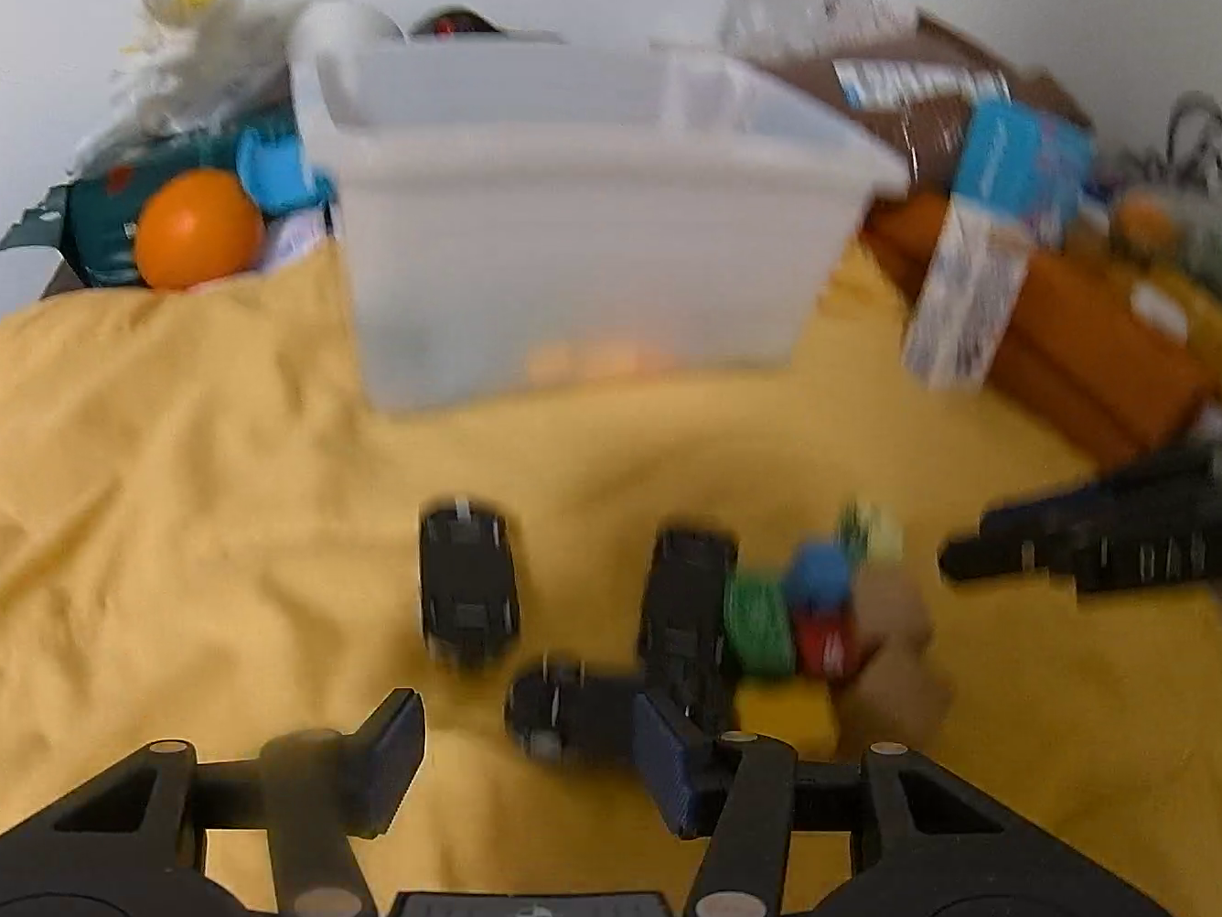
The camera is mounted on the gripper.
Pulled directly away from the camera, would the orange seen at (199, 228) lead the way ahead of the black toy car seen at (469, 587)? Return JSON. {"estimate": "yes"}
Would you advise leaving a bigger empty area for the white plastic bin seen at (551, 211) than for the black toy car on a desk? Return JSON. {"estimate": "yes"}
Moving straight from the camera at a steady speed, which of the orange seen at (199, 228) or the black toy car would be reached later? Return JSON. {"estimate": "the orange"}
Told to pick the object farther left in the photo, which should the robot choose: the black toy car or the orange seen at (199, 228)? Return JSON. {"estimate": "the orange"}
For a close-range photo scan at the same distance, which of the white plastic bin seen at (551, 211) or the black toy car would take fewer shots to cover completely? Return JSON. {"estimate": "the black toy car"}
If this picture were rotated 180 degrees, would the black toy car end up to the right or left of the orange seen at (199, 228)? Return JSON. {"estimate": "left"}
